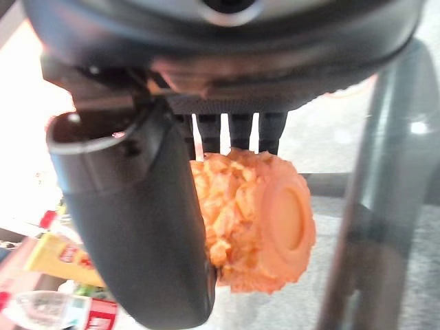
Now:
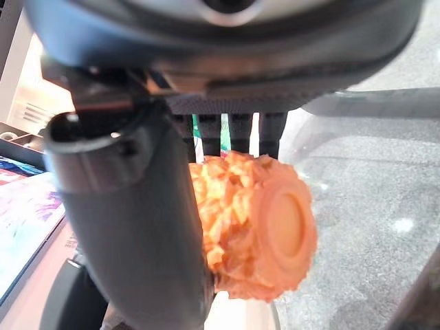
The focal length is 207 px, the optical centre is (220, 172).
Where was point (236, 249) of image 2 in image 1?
moved
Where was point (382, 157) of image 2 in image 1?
hidden
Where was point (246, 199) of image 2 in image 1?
moved
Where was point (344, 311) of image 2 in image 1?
out of view
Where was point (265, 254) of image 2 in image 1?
moved
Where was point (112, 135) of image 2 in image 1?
on the gripper
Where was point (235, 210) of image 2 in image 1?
moved
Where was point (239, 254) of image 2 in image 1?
moved
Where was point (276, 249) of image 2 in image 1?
moved
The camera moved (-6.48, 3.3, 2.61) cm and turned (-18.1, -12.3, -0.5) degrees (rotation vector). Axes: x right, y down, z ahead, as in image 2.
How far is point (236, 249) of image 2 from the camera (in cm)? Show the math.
Match in image 1: it moved, so can't triangulate
Depth ≈ 8.4 cm
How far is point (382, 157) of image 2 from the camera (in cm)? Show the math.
Match in image 1: hidden, so can't triangulate
Depth ≈ 50.3 cm
